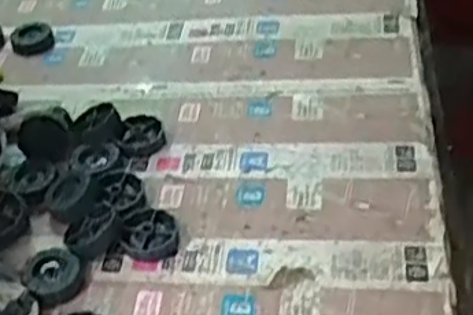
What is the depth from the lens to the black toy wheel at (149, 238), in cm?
51.6
